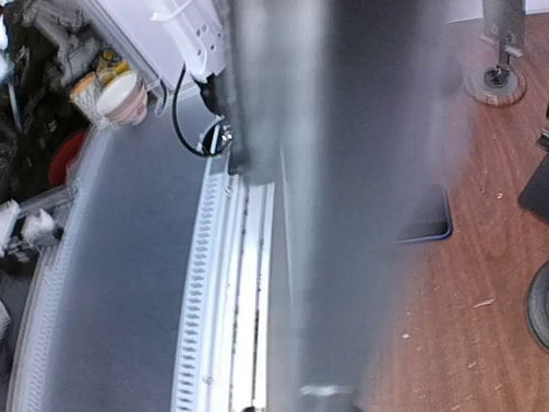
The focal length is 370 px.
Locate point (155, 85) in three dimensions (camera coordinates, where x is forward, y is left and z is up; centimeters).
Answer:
(77.3, 26.7, 26.8)

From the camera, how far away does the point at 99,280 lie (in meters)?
0.58

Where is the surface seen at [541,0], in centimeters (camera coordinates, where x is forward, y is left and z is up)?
(49.3, -49.1, 39.5)

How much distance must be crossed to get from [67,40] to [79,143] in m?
0.59

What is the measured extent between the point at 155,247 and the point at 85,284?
17.1 centimetres

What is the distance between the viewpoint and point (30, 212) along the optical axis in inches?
32.56

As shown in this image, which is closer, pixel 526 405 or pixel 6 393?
pixel 526 405

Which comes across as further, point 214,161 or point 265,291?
point 214,161

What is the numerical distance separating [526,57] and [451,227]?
0.33m

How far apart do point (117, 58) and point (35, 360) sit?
2.608 ft

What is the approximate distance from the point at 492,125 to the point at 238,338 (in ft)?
1.40

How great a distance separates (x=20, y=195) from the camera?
304.7cm

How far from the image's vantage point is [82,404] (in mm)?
466

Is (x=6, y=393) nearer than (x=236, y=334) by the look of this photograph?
No

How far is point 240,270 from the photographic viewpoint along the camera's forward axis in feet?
1.57

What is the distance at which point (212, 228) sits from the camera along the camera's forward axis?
53.0 cm

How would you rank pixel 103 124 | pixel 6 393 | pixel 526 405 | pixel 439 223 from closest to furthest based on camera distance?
pixel 526 405, pixel 439 223, pixel 6 393, pixel 103 124

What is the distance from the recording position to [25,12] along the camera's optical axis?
977 mm

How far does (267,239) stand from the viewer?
48.2 cm

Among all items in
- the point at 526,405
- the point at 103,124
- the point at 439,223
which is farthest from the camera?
the point at 103,124

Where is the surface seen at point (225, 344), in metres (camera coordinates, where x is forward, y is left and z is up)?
(0.427, 0.061, -0.167)

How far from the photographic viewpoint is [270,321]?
420mm

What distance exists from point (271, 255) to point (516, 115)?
0.38m
